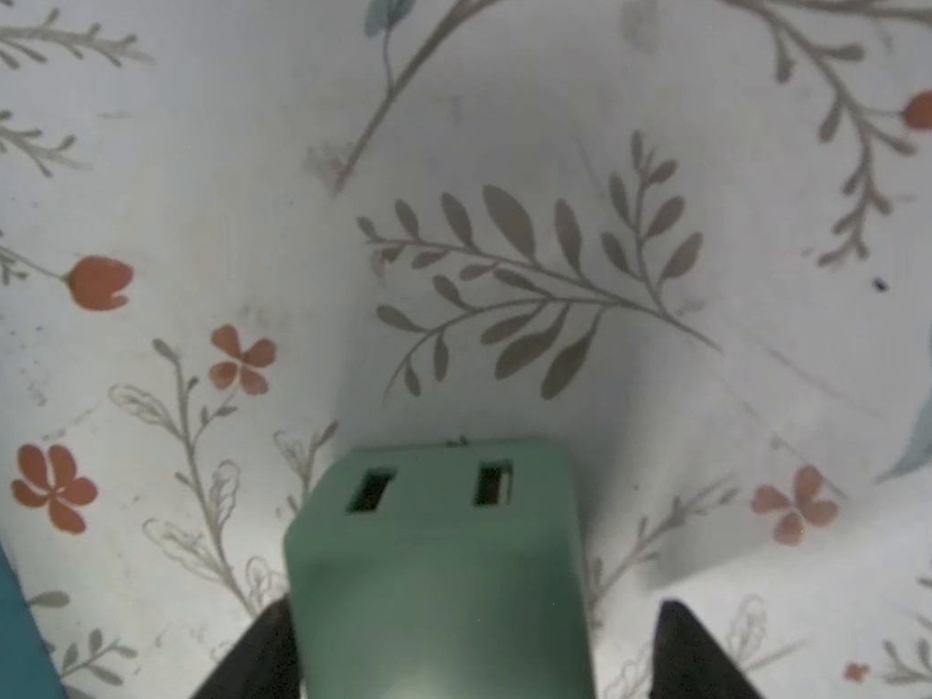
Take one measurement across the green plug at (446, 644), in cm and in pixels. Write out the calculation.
Real size ≈ 3.8 cm
Edges: (300, 658), (587, 631)
Apparent size = sqrt((587 - 300)^2 + (658 - 631)^2) = 288 px
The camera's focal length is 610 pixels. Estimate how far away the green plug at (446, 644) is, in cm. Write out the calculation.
Distance from the camera = focal length * real size / apparent size = 610 * 3.8 / 288 = 8.0 cm
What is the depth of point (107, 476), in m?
0.110
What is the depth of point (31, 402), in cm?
10.8
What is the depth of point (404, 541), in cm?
7.8
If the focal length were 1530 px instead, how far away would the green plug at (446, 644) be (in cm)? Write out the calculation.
Distance from the camera = focal length * real size / apparent size = 1530 * 3.8 / 288 = 20.2 cm
